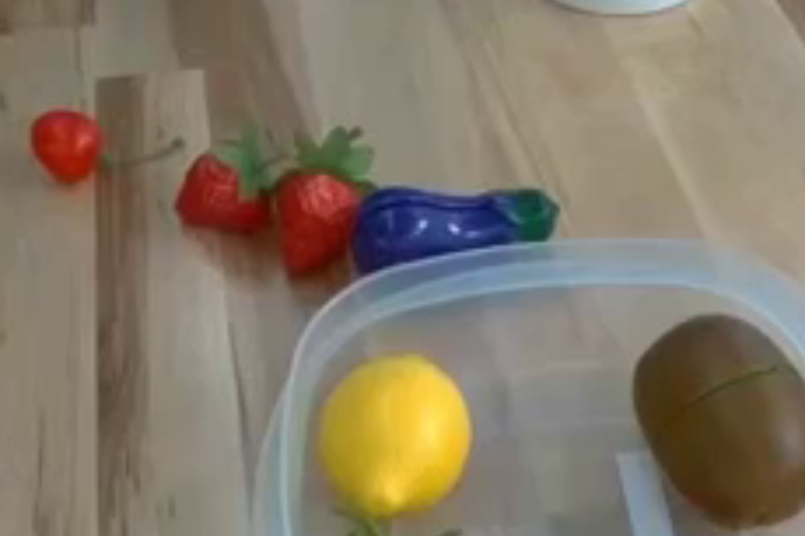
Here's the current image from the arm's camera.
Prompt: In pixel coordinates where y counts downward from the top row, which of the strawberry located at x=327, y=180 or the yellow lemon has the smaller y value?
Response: the strawberry

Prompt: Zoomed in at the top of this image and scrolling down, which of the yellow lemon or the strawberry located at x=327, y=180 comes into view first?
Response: the strawberry

